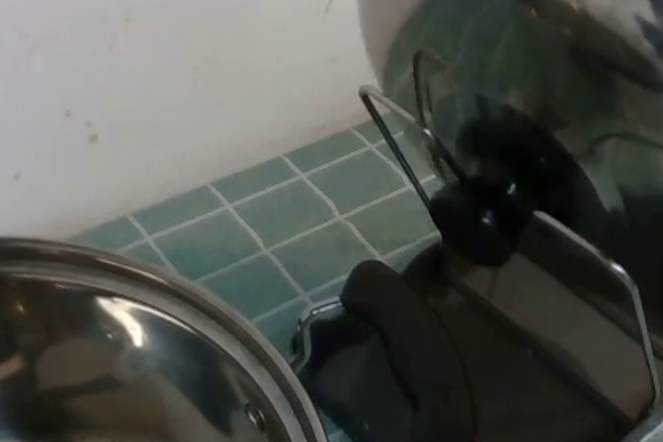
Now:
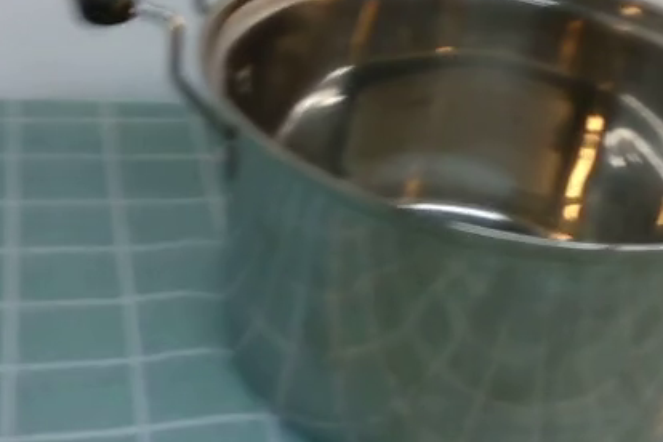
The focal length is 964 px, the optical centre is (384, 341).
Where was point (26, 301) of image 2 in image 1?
out of view
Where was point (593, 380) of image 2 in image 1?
out of view
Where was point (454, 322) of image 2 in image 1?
out of view
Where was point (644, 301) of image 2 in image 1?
out of view
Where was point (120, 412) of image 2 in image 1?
out of view
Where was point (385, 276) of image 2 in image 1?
out of view
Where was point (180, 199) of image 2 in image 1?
out of view
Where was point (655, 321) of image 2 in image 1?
out of view
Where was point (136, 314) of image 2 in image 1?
out of view
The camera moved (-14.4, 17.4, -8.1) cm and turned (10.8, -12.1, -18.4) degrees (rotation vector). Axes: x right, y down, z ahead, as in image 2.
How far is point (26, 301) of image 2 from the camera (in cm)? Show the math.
Match in image 1: out of view, so can't triangulate
Estimated depth ≈ 44.5 cm
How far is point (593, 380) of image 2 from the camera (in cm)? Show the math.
Match in image 1: out of view, so can't triangulate
Estimated depth ≈ 33.8 cm
